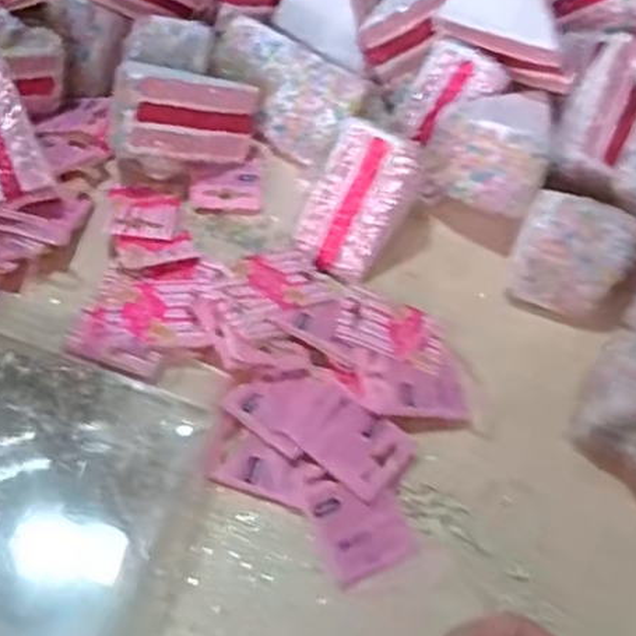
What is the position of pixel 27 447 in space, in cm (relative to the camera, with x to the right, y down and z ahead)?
(-15.5, 6.9, 43.5)

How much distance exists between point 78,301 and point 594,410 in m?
0.288

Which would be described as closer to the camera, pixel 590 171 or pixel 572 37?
pixel 590 171

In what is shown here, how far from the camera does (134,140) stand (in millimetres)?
504

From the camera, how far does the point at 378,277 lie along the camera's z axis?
529 mm

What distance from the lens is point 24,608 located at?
395mm

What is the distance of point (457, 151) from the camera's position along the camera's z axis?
0.520 meters

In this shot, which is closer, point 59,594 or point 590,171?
point 59,594

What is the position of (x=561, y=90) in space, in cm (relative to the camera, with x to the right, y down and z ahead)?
(15.3, -14.5, 55.9)

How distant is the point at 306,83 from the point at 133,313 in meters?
0.190

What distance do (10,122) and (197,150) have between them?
0.117m

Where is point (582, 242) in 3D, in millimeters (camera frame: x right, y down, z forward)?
(144, -42, 484)

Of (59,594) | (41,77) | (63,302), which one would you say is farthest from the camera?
(41,77)

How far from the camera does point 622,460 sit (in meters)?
0.452

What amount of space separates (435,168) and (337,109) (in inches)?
2.83

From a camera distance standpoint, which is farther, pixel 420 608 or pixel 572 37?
pixel 572 37

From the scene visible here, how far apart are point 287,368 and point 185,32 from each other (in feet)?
0.809

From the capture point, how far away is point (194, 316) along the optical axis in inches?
18.85

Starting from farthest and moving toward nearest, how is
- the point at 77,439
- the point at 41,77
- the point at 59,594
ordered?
the point at 41,77 → the point at 77,439 → the point at 59,594

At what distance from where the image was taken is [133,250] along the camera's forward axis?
19.80 inches

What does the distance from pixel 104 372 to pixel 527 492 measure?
0.779 feet

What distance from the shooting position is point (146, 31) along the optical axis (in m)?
0.554

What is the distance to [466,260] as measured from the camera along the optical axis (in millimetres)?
546
